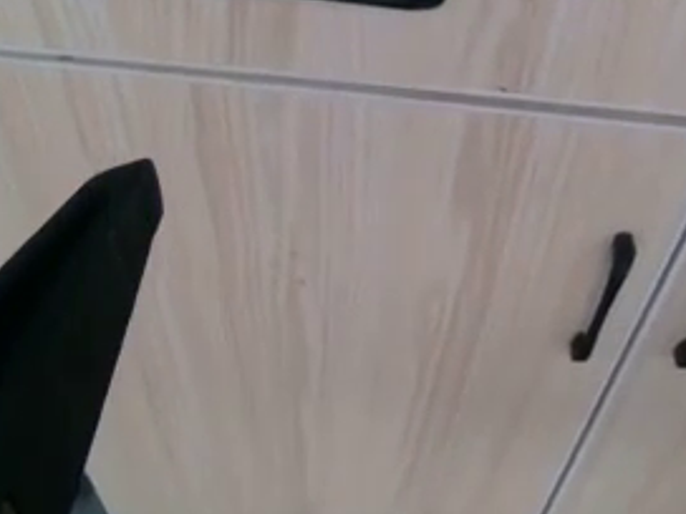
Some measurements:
Query: delta depth the spot at <84, 147> vs the spot at <321, 59>?
Result: by 7.8 cm
Query: Taking depth into account, what's the distance between the cupboard doors at pixel <379, 331> and the spot at <356, 56>?
Result: Estimated: 24.2 cm.
Query: Is the spot at <203, 306> set back farther from the camera than the spot at <346, 117>?
Result: Yes
Query: What's the camera depth reading for the cupboard doors at pixel <379, 331>?
Result: 60.4 cm from the camera.
Query: camera to the spot at <679, 326> distance pls
Result: 55.0 cm.
Query: distance from camera to the spot at <530, 76>?
Result: Estimated at 41.3 cm.
Query: What's the distance to the spot at <356, 56> from the camera position?
Result: Maybe 42.1 cm.
